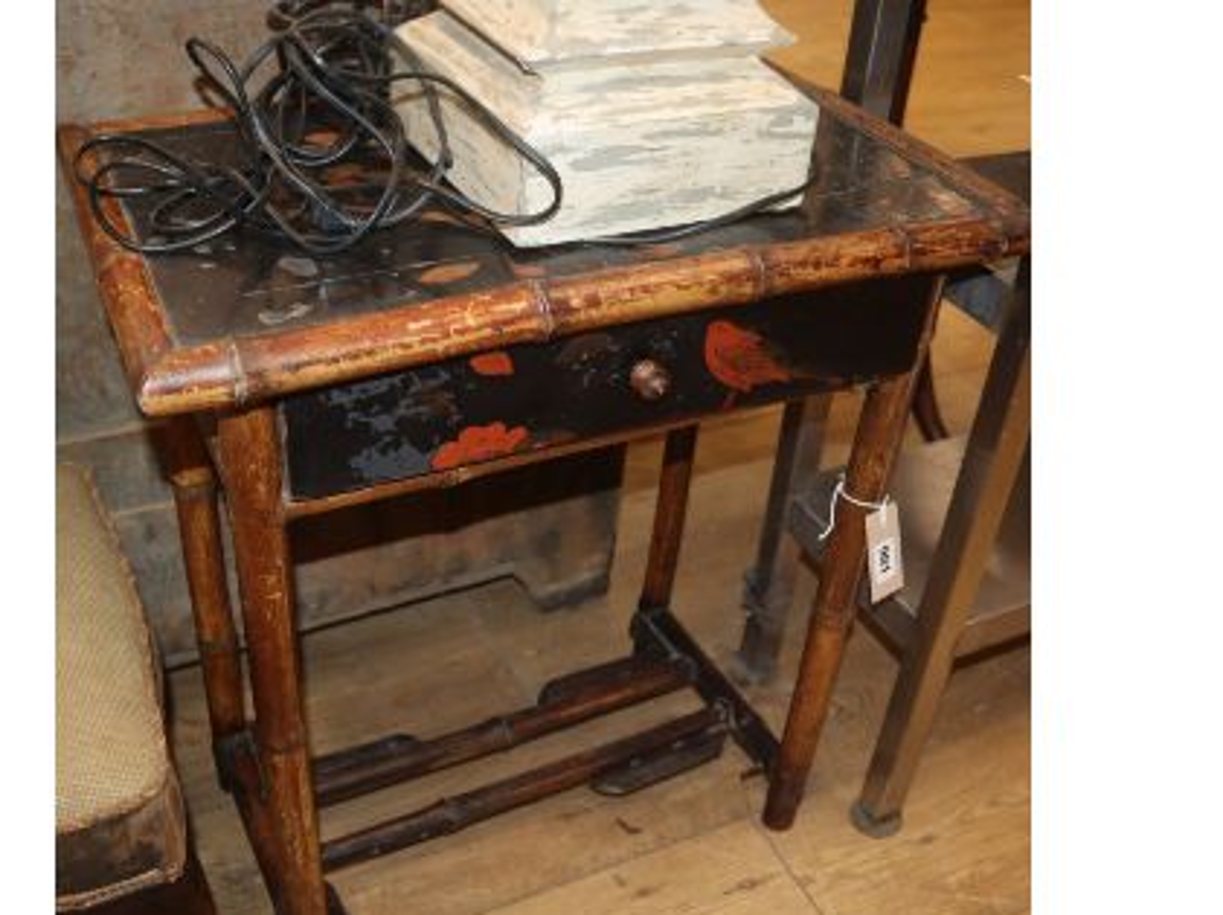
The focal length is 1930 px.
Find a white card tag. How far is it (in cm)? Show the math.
Pixel: (884, 553)
Edges: (881, 599), (884, 503)
Apparent span = sqrt((884 - 881)^2 + (599 - 503)^2) = 96 px
Real span ≈ 8.4 cm
Distance from the camera = focal length * real span / apparent span = 1930 * 8.4 / 96 = 168.9 cm
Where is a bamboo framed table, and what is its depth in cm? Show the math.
Pixel: (504, 402)
Edges: (198, 602), (1026, 210)
Apparent span = sqrt((1026 - 198)^2 + (602 - 210)^2) = 916 px
Real span ≈ 66.1 cm
Distance from the camera = focal length * real span / apparent span = 1930 * 66.1 / 916 = 139.3 cm
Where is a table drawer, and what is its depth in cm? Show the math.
Pixel: (596, 387)
Edges: (289, 451), (922, 318)
Apparent span = sqrt((922 - 289)^2 + (451 - 318)^2) = 647 px
Real span ≈ 46.9 cm
Distance from the camera = focal length * real span / apparent span = 1930 * 46.9 / 647 = 139.9 cm
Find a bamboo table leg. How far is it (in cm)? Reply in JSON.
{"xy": [277, 704], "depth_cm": 148.4}
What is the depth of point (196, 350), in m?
1.248
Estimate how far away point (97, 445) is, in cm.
185.0
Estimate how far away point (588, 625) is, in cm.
223.6
